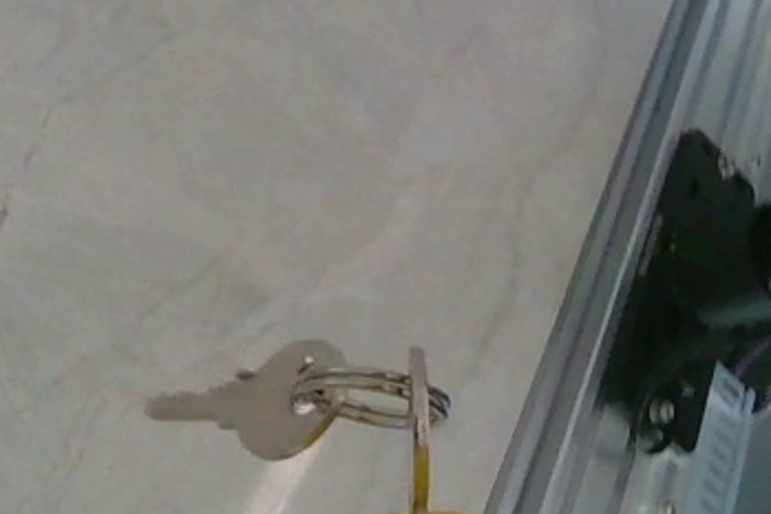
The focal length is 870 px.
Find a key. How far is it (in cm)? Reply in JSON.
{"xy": [275, 426], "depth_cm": 33.9}
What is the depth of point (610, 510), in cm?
43.5
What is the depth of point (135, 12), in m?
0.346
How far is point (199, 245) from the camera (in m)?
0.339
